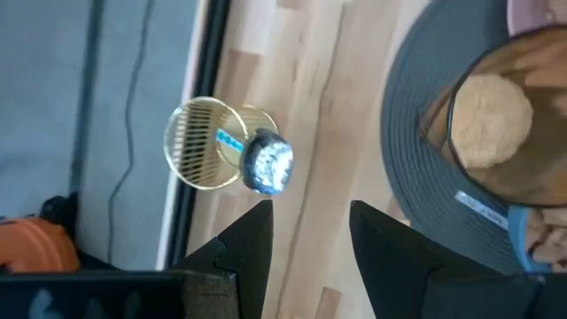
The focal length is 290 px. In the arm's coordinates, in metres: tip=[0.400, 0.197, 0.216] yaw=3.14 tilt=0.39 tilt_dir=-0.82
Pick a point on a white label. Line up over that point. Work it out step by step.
White label: pixel (473, 204)
Spot straight below the gripper: (348, 166)
Gap right in the image ≈ 0.126 m
Gap up in the image ≈ -0.037 m
Image right, in the arm's axes = (cos(yaw), sin(yaw)) = (cos(3.14), sin(3.14)) = (-1.000, 0.002)
Image up, in the arm's axes = (-sin(yaw), cos(yaw)) = (-0.002, -1.000)
Move = gap right * image right + gap up * image up = 0.126 * (-1.000, 0.002) + (-0.037) * (-0.002, -1.000) = (-0.126, 0.037) m
Goal = tip + move = (0.400, 0.197) + (-0.126, 0.037) = (0.274, 0.234) m
Distance to move = sqrt((-0.126)^2 + 0.037^2) = 0.131 m
Lined up already (within 0.02 m)? 0.131 >= 0.02, so no
